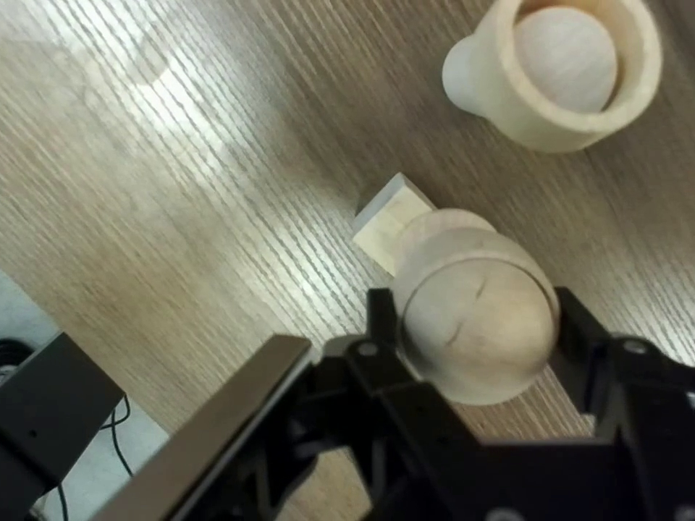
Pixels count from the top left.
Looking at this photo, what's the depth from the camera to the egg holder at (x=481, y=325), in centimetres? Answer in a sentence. It's about 14.1 cm away.
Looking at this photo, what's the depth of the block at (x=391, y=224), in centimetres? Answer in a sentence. It's about 20.3 cm away.
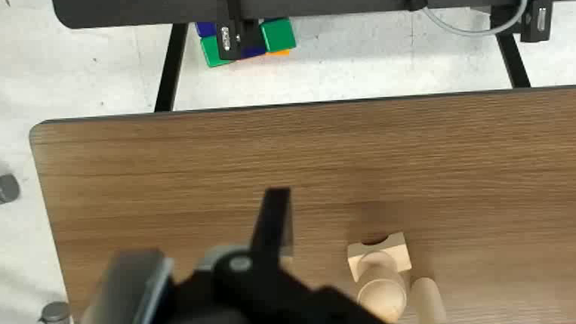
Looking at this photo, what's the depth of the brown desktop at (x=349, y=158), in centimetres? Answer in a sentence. It's about 56.4 cm away.
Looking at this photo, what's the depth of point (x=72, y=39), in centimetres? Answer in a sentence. It's about 143.0 cm away.
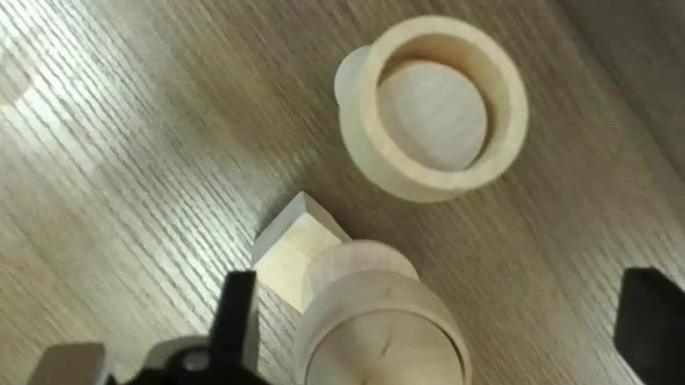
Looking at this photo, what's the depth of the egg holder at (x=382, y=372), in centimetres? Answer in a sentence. It's about 16.3 cm away.
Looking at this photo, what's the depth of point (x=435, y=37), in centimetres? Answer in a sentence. It's about 15.5 cm away.
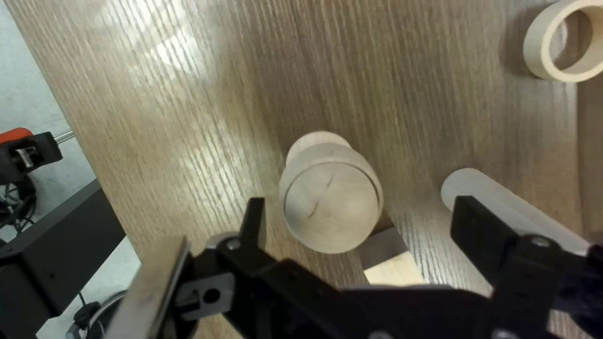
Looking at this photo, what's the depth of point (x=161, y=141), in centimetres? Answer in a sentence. It's about 20.5 cm away.
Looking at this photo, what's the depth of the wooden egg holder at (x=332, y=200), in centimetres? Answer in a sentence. It's about 14.7 cm away.
